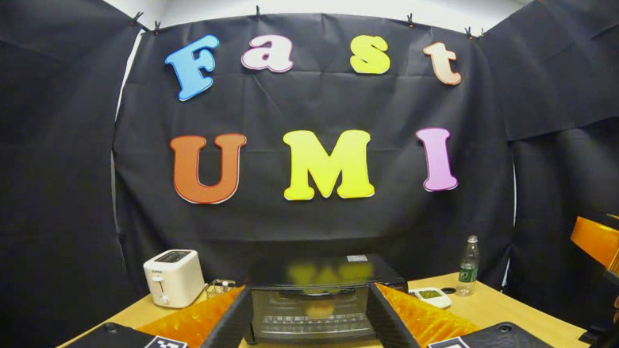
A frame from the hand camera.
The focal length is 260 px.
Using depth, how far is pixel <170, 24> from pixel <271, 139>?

39.6 in

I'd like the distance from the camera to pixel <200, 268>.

27.5 in

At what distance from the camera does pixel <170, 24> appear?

39.2 in

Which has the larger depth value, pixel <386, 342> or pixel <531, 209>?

pixel <531, 209>

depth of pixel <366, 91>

38.7 in

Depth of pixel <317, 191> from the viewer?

35.3 in

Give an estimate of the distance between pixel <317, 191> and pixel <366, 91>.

20.0 in

